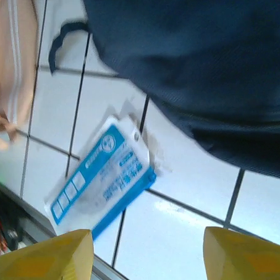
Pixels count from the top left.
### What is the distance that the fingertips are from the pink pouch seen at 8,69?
Around 0.371 m

